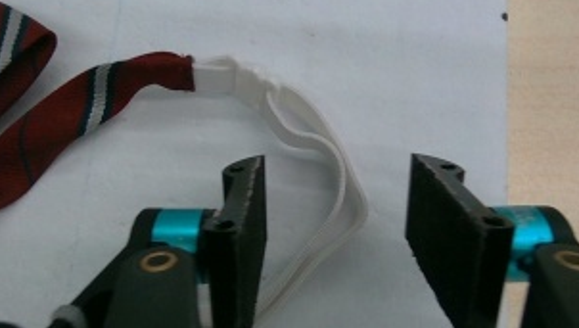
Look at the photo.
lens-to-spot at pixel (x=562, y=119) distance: 13.0 centimeters
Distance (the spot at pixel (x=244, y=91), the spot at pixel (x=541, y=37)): 10.0 centimeters
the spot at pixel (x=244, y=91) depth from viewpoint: 12.5 centimeters
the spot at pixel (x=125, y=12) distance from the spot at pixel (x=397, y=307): 12.4 centimeters
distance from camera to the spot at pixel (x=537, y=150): 12.8 centimeters
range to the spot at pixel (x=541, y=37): 13.7 centimeters
